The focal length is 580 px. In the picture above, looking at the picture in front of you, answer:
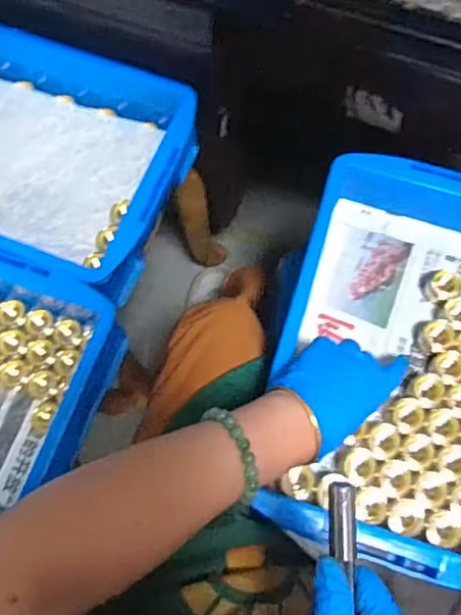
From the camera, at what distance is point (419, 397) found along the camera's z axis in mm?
544

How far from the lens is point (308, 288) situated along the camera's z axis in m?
0.533

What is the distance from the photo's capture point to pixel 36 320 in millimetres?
622

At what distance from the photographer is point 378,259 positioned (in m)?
0.609

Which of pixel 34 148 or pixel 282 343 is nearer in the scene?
pixel 282 343

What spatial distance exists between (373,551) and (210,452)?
0.636 feet

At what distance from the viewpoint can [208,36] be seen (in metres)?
0.562

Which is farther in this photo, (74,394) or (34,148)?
(34,148)

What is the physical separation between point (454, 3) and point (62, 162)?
1.505ft

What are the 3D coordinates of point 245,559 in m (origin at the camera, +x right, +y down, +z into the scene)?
(0.013, 0.198, 0.482)

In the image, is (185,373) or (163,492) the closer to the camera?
(163,492)

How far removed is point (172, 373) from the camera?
0.569 m

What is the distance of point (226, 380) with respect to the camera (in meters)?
0.538

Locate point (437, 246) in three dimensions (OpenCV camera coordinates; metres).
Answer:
(0.221, -0.067, 0.608)

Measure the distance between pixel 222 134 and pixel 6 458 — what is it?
431 mm

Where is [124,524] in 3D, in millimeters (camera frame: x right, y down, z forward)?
(-58, 121, 342)

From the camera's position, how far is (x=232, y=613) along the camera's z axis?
17.55 inches

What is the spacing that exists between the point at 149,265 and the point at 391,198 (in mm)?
631

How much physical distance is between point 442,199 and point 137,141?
34.8 centimetres

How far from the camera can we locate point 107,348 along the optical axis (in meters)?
0.581

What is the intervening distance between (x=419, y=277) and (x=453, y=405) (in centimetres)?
13.5

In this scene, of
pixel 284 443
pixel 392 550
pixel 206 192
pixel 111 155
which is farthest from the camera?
pixel 206 192

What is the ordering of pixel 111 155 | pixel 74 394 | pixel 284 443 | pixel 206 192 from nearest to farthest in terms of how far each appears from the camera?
pixel 284 443, pixel 74 394, pixel 111 155, pixel 206 192
